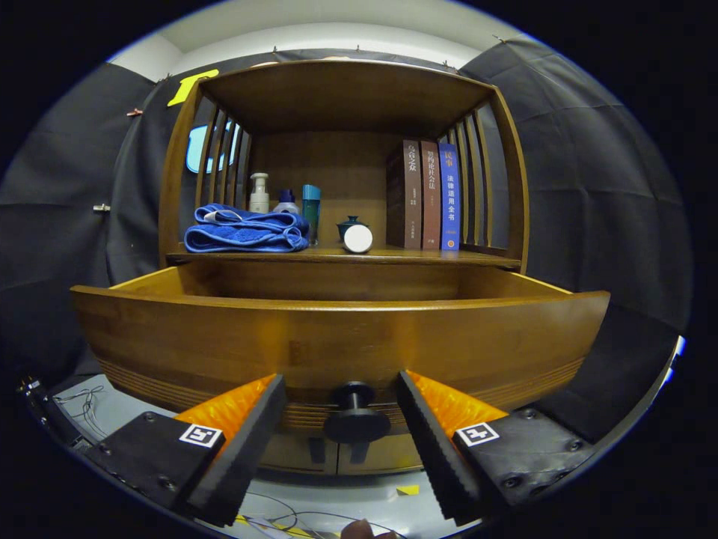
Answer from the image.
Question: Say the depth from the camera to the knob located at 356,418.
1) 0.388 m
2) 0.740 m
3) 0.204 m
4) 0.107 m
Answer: 4)

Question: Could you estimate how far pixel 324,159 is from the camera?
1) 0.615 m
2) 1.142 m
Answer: 1)

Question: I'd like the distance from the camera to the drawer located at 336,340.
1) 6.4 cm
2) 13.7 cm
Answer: 2)

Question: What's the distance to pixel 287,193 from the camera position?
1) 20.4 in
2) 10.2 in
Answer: 1)

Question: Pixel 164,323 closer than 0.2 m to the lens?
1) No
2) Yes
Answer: 2)

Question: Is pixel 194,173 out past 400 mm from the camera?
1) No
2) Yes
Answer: 2)

